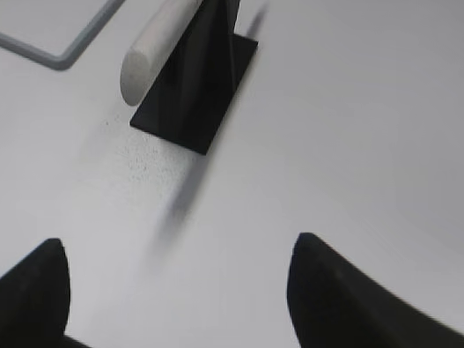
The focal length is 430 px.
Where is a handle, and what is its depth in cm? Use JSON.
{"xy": [159, 46], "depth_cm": 25.5}
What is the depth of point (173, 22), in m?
0.267
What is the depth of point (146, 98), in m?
0.420
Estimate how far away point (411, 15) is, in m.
0.512
